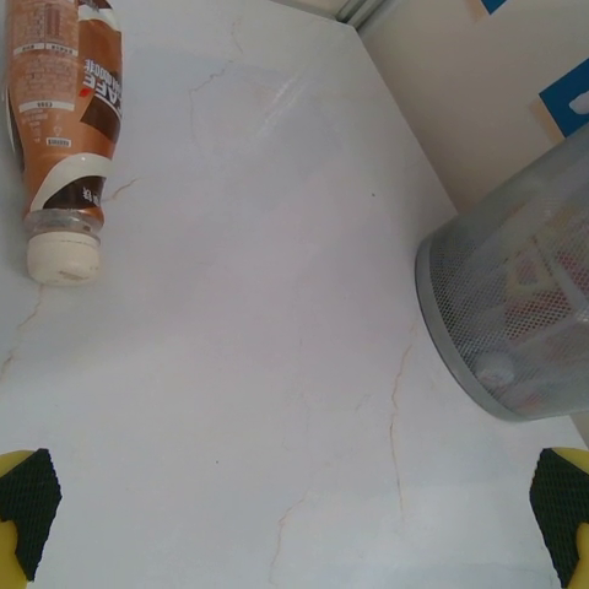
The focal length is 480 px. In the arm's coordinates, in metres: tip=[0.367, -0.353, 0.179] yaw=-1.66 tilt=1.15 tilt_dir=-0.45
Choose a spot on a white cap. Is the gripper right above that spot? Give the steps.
White cap: pixel (64, 254)
Where the gripper would land: (59, 544)
Offset right in the image ~ -0.035 m
Offset up in the image ~ 0.116 m
Image right, in the arm's axes = (cos(yaw), sin(yaw)) = (cos(-1.66), sin(-1.66)) = (-0.089, -0.996)
Image up, in the arm's axes = (-sin(yaw), cos(yaw)) = (0.996, -0.089)
Move = offset right * image right + offset up * image up = -0.035 * (-0.089, -0.996) + 0.116 * (0.996, -0.089) = (0.119, 0.025) m
Goal = tip + move = (0.367, -0.353) + (0.119, 0.025) = (0.486, -0.328) m
Length of the move = sqrt(0.119**2 + 0.025**2) = 0.122 m
Lined up (within 0.02 m)? 0.122 >= 0.02, so no
